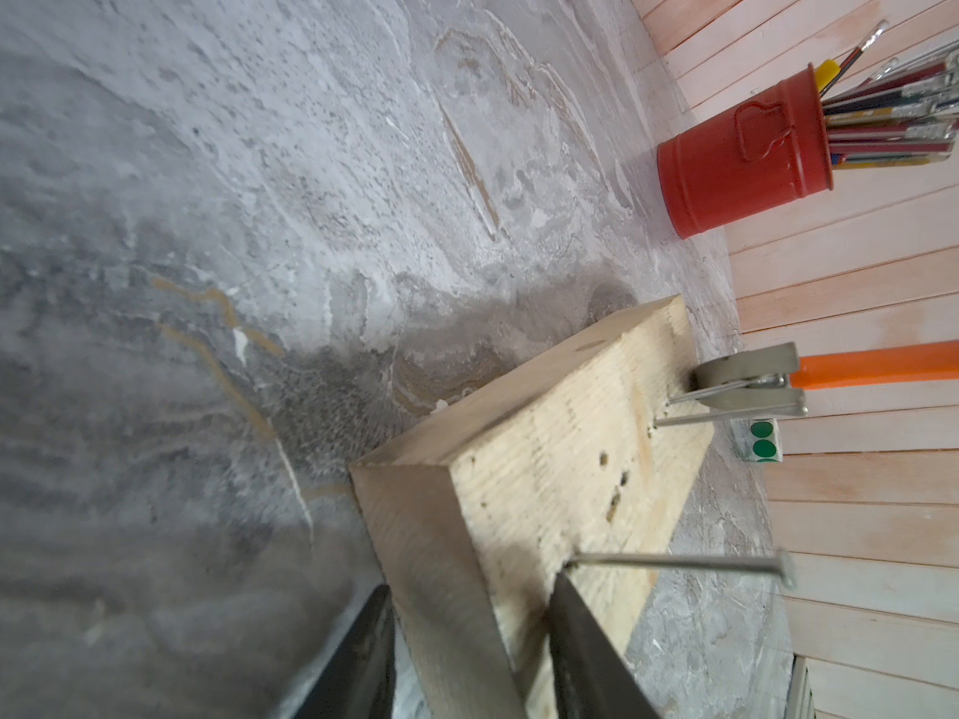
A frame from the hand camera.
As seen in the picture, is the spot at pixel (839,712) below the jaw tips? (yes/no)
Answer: yes
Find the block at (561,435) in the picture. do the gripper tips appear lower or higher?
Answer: lower
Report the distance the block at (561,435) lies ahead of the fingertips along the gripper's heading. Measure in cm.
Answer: 2.8
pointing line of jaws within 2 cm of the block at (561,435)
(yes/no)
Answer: no
